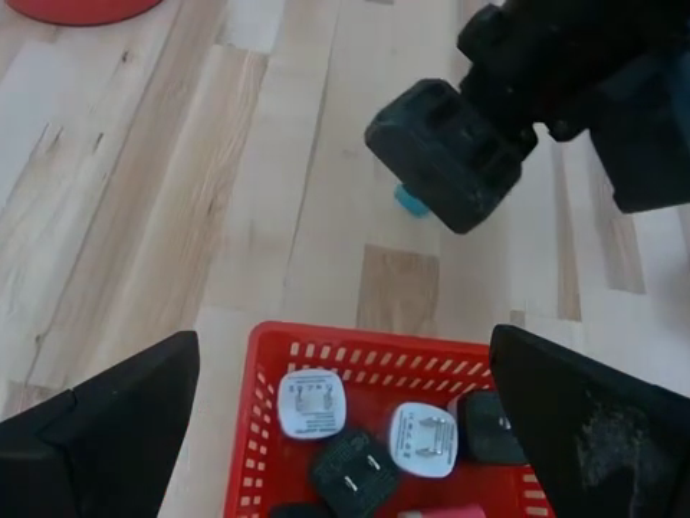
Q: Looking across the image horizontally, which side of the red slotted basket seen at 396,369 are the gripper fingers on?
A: left
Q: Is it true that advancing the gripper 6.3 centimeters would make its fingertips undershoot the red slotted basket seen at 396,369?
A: Yep.
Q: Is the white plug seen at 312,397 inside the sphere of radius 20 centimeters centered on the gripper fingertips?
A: Yep.
